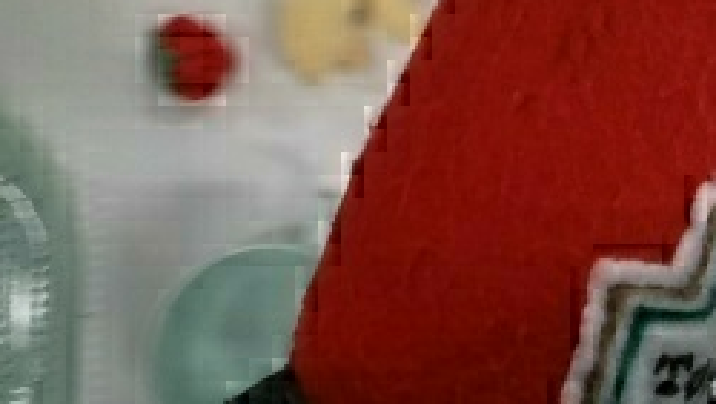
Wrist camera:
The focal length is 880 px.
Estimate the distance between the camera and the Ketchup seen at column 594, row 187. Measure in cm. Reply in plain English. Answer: That's 12.0 centimetres.
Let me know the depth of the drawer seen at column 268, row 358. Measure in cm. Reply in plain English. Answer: The camera can't see the drawer from here.
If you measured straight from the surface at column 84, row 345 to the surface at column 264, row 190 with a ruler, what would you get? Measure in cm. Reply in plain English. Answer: The distance is about 12.3 centimetres.
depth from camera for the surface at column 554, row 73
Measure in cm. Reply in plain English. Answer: The camera is 12.0 centimetres from the surface at column 554, row 73.
